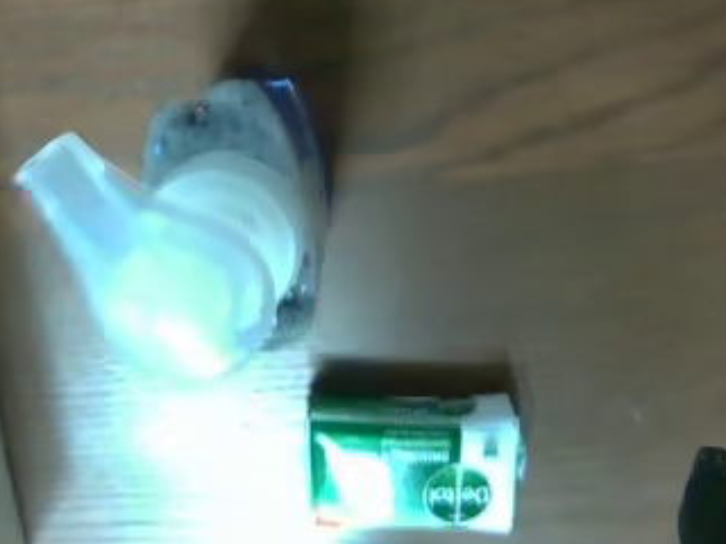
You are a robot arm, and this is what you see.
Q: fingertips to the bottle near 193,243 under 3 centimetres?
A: no
